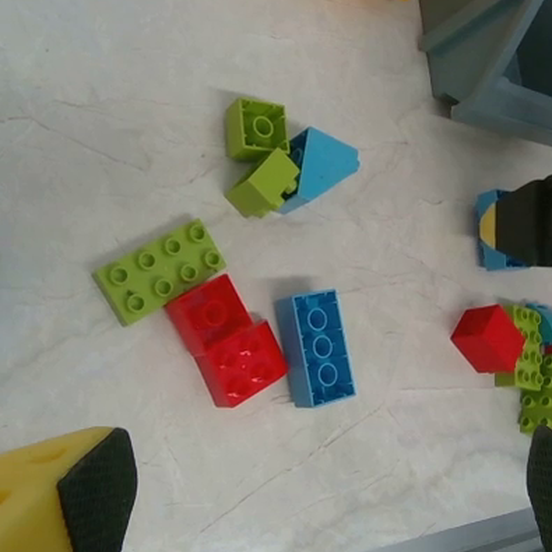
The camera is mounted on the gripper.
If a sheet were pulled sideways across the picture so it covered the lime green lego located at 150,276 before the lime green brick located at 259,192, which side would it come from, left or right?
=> left
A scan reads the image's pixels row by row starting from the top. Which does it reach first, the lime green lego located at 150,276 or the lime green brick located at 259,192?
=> the lime green brick
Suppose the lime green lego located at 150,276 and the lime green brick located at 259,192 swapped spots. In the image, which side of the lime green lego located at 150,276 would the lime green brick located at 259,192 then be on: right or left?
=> left
